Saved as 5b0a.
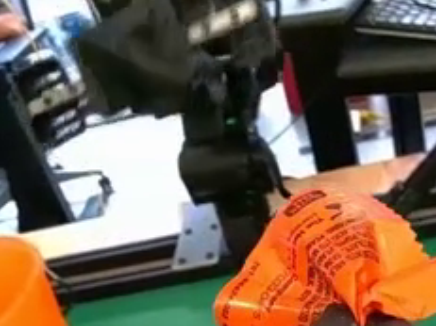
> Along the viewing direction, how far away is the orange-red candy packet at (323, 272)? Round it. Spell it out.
Twelve centimetres.
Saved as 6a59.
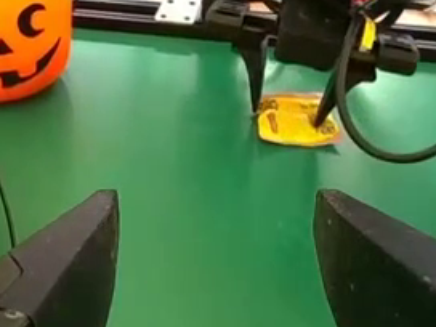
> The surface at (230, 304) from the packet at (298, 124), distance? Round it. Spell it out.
Twenty-one centimetres.
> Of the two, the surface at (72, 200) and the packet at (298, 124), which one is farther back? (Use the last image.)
The packet at (298, 124).
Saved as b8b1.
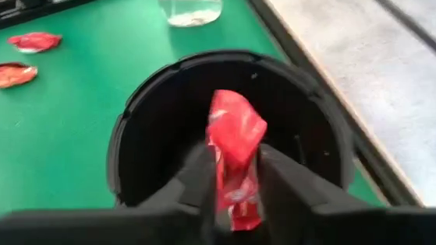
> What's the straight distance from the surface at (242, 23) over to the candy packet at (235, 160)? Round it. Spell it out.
Thirty-seven centimetres.
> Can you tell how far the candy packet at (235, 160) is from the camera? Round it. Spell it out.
Ten centimetres.
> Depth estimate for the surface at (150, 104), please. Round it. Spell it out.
Twenty-two centimetres.
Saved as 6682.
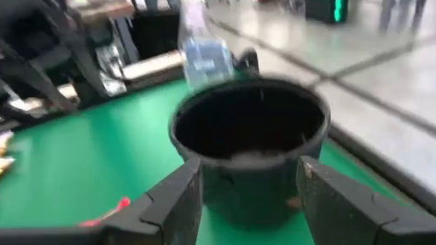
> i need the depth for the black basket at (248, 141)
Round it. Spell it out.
Forty-two centimetres.
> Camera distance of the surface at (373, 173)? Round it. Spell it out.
Thirty-eight centimetres.
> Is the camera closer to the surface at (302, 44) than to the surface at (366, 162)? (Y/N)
N.
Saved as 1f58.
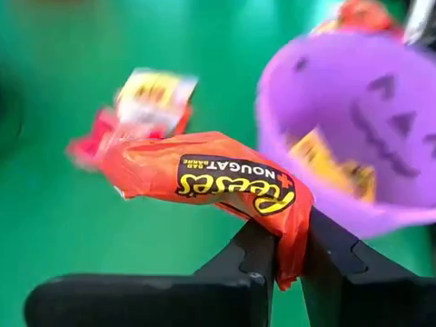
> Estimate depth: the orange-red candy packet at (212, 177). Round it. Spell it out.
Eight centimetres.
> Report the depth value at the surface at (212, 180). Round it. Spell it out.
Eight centimetres.
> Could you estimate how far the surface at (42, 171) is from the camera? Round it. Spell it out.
Thirty-two centimetres.
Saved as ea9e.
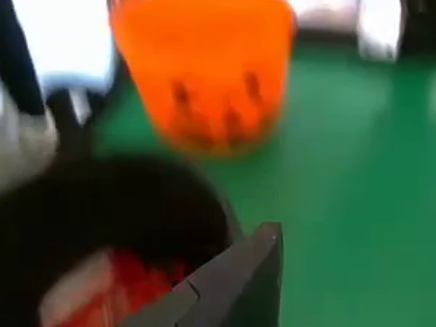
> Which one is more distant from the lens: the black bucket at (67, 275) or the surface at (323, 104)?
The surface at (323, 104).
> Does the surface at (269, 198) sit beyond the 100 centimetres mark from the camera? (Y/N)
N.
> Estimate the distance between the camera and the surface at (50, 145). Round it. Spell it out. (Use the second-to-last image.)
Thirty-three centimetres.
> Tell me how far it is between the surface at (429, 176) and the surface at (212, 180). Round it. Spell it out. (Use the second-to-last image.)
Twenty-five centimetres.
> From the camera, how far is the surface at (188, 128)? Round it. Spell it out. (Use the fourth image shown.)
Thirty-five centimetres.
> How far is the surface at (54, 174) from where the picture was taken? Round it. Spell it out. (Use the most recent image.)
Thirty-four centimetres.
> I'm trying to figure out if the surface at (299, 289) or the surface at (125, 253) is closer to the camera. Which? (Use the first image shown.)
The surface at (299, 289).
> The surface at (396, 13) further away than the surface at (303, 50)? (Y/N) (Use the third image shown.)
Y.
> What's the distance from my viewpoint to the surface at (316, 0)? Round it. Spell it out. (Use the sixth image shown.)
Seventy-two centimetres.
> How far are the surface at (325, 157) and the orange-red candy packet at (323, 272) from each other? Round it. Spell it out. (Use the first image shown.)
Eighty-eight centimetres.
